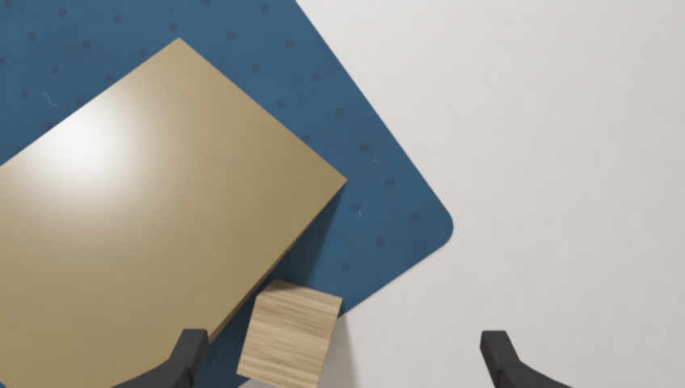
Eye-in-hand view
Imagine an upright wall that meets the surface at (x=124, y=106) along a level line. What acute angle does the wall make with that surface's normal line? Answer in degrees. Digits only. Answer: 31
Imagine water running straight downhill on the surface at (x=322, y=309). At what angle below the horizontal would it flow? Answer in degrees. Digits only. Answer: 90
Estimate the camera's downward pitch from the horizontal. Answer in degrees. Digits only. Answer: 84
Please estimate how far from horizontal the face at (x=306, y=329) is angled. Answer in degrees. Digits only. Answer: 0
